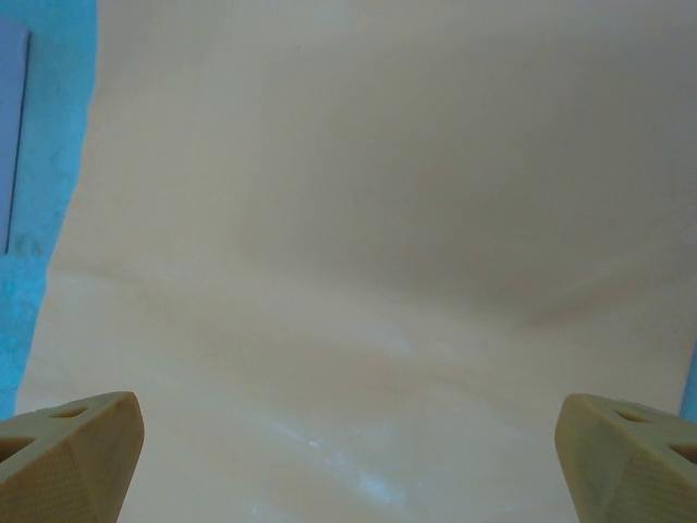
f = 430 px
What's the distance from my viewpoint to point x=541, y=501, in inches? Close to 5.1 inches.
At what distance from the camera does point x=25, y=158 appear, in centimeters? Approximately 26.9 centimeters.
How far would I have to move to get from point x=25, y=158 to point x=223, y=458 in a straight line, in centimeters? Somewhere around 22.8 centimeters.
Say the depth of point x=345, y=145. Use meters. It's roughly 0.165 meters from the lens.
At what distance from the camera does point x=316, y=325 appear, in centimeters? About 16.7 centimeters from the camera.
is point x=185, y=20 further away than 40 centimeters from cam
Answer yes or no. No
